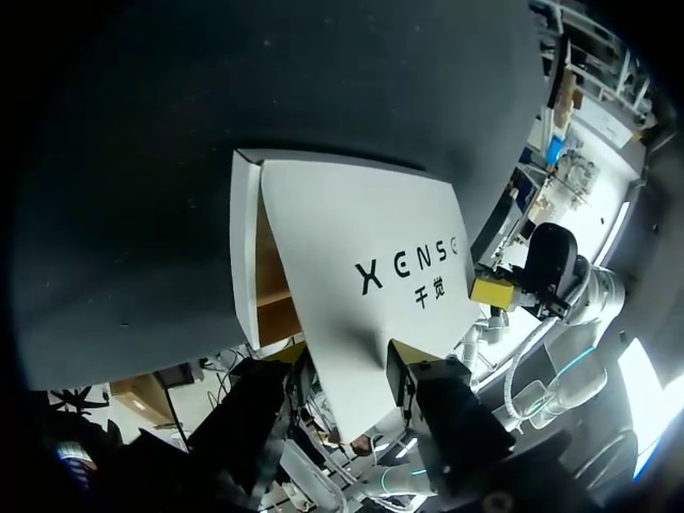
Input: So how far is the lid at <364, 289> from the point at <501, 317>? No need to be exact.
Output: around 59 inches
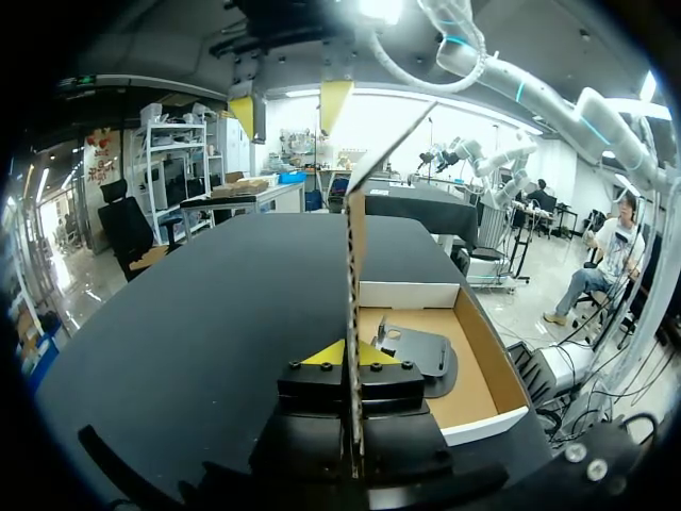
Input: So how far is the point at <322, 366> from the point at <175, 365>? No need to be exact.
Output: around 9 inches
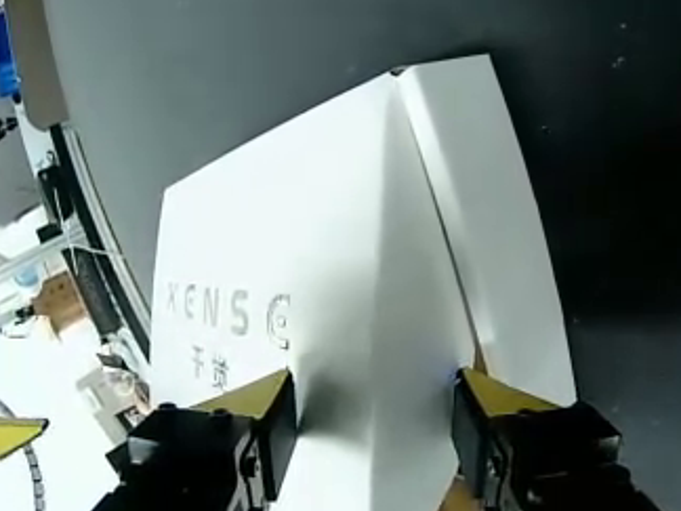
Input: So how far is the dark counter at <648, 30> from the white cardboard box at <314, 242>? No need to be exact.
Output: around 4 inches
